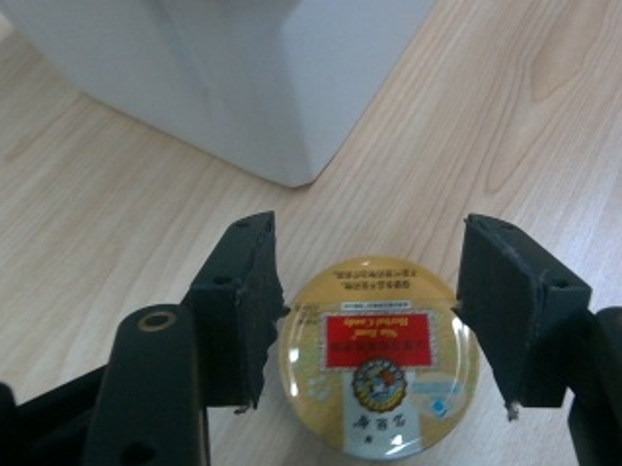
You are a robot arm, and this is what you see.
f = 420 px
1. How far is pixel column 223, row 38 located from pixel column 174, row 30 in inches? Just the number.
0.8
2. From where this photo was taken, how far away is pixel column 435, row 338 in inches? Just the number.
5.7
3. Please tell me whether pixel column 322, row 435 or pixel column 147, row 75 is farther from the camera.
pixel column 147, row 75
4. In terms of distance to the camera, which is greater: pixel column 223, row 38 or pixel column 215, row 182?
pixel column 215, row 182
